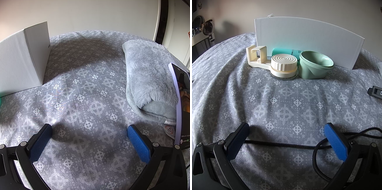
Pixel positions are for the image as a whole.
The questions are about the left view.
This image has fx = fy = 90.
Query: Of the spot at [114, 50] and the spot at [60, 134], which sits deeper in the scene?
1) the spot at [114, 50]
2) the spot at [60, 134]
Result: 1
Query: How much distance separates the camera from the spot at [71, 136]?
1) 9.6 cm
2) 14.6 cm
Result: 1
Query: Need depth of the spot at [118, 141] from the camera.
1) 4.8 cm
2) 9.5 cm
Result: 2
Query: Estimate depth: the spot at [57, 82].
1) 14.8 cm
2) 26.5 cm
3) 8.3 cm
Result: 1
